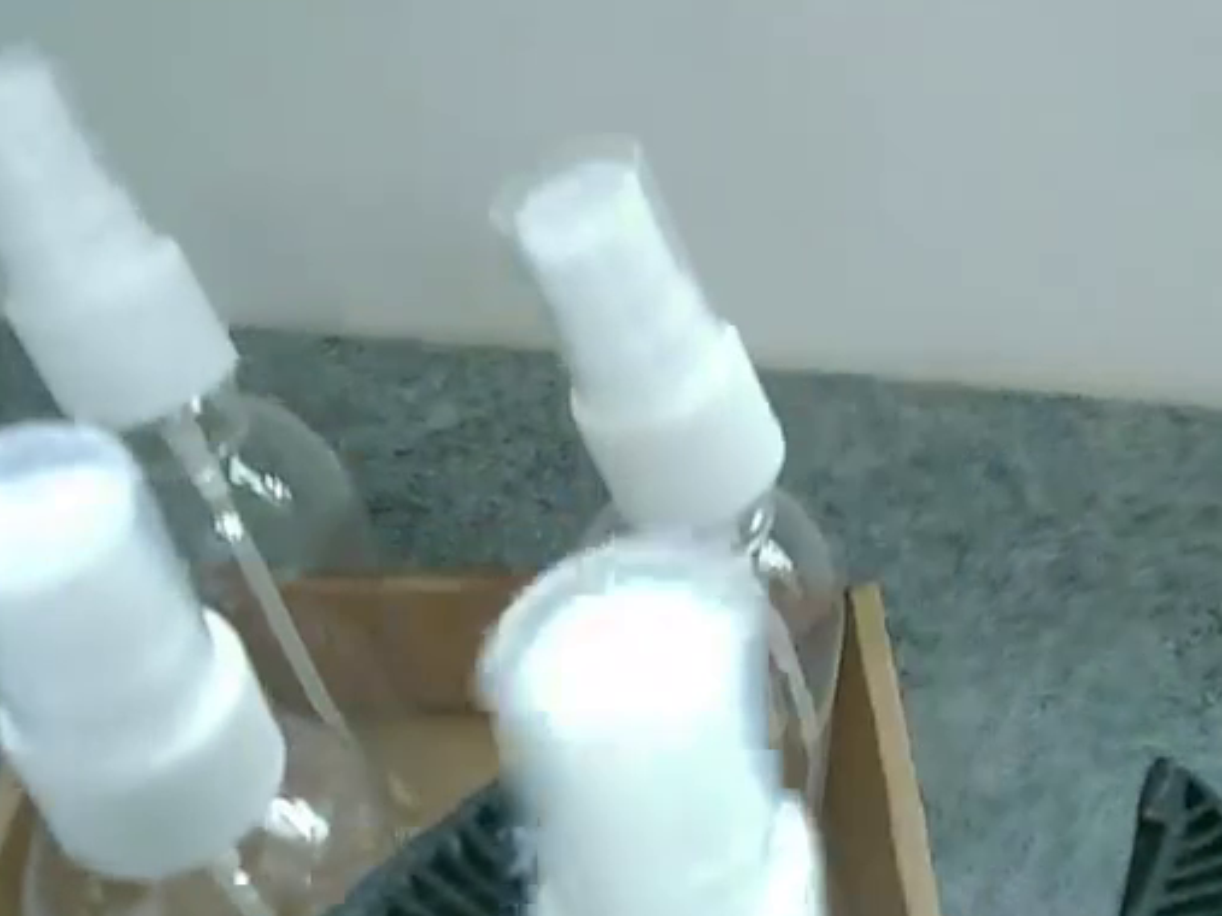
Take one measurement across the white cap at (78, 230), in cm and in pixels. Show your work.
Real size ≈ 1.7 cm
Edges: (6, 274), (130, 200)
Size in the image = sqrt((130 - 6)^2 + (274 - 200)^2) = 144 px
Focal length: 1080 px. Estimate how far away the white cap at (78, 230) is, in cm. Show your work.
Depth = focal length * real size / size in the image = 1080 * 1.7 / 144 = 12.8 cm
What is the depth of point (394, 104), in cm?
28.6
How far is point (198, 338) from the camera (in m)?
0.14
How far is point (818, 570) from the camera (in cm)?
16.0
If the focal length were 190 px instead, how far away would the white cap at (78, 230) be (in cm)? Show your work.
Depth = focal length * real size / size in the image = 190 * 1.7 / 144 = 2.2 cm
